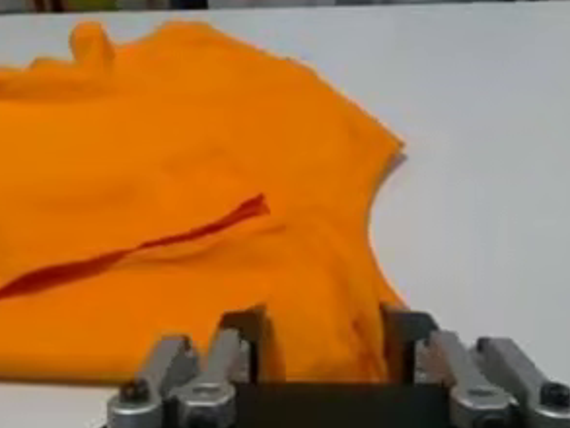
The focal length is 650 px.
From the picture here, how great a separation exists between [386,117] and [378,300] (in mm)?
165

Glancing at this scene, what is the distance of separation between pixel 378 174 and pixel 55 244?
15.8 cm

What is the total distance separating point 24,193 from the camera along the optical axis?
0.316m

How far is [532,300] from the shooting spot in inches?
9.82

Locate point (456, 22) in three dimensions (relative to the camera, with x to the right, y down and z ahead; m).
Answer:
(0.146, -0.163, 0.537)

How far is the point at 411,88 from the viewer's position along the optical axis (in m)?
0.425

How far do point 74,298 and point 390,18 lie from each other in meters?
0.399

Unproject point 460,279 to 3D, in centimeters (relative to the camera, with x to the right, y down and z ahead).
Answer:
(7.1, 2.6, 26.3)

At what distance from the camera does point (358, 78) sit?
1.465 ft

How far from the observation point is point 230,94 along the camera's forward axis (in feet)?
1.392

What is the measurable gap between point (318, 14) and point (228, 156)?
28.3 centimetres

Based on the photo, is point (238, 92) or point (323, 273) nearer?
point (323, 273)

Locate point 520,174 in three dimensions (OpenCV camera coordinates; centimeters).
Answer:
(12.1, -2.1, 32.9)

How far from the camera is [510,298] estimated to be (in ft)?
0.824

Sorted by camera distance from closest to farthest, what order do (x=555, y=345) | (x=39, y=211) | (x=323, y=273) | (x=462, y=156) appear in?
1. (x=555, y=345)
2. (x=323, y=273)
3. (x=39, y=211)
4. (x=462, y=156)

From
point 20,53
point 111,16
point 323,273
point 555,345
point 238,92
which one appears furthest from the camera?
point 111,16

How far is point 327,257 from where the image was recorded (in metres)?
0.261

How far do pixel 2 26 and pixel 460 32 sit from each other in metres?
0.414

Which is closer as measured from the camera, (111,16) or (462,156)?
(462,156)

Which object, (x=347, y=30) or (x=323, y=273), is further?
(x=347, y=30)

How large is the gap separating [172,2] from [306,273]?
5.159 ft

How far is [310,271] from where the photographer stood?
0.255 m

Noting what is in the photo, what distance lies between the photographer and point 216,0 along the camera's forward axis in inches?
56.75
